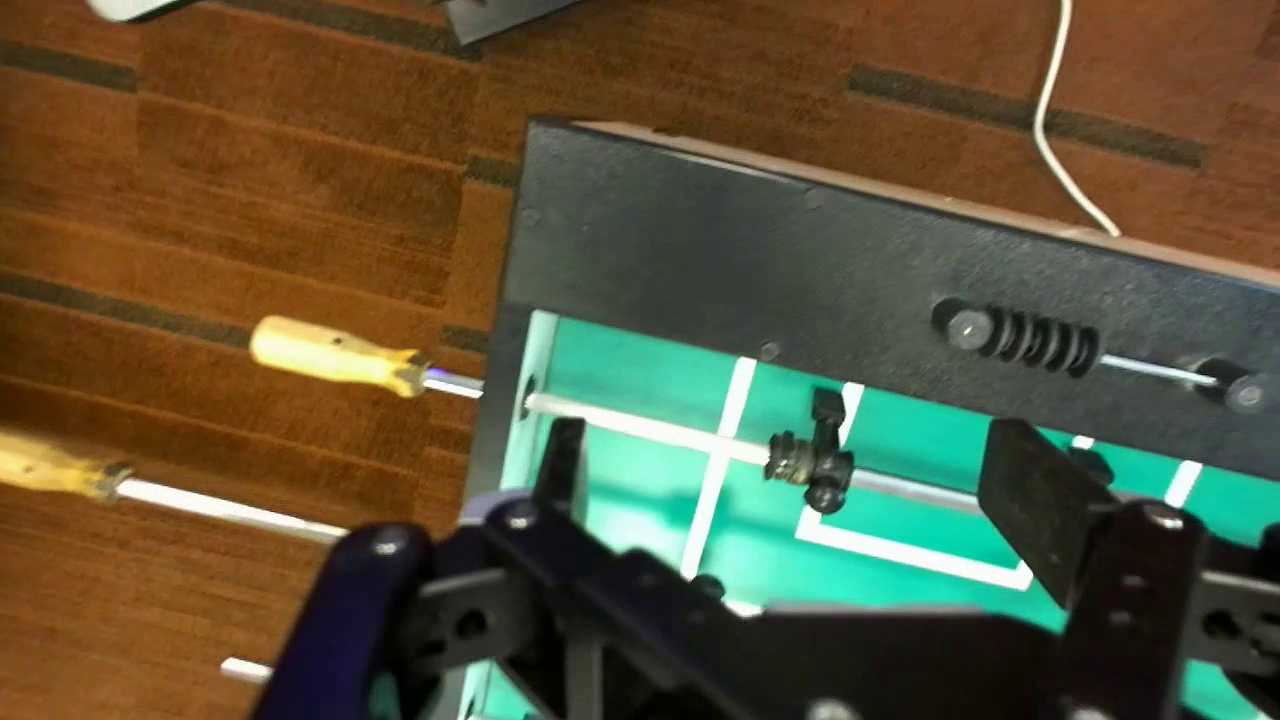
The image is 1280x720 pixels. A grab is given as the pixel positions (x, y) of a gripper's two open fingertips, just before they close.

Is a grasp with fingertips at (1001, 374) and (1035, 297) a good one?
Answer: Yes

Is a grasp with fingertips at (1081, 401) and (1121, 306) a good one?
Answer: No

